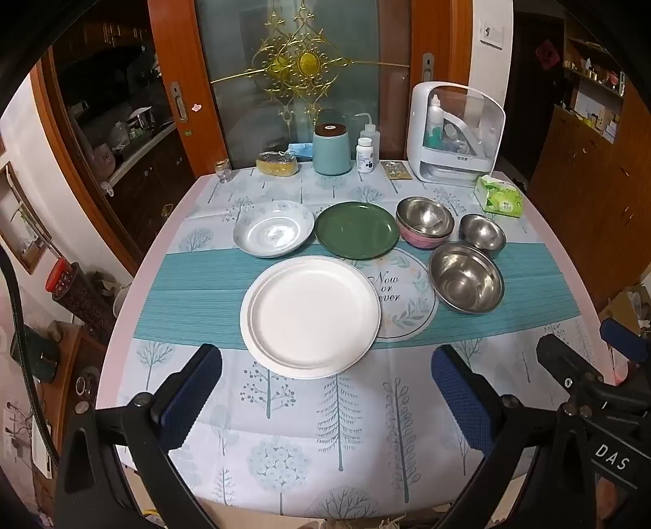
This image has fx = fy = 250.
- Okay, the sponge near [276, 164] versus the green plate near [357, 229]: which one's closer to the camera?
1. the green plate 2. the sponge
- 1. the green plate
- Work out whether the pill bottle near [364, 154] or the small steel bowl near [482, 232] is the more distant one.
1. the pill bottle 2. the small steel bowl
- 1. the pill bottle
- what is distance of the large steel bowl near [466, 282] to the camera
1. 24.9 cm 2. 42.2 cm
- 2. 42.2 cm
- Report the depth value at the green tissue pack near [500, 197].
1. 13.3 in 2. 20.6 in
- 2. 20.6 in
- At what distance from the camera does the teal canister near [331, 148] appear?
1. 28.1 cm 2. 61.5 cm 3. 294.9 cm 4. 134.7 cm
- 2. 61.5 cm
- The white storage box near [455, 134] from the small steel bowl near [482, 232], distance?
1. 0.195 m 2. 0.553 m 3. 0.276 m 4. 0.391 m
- 3. 0.276 m
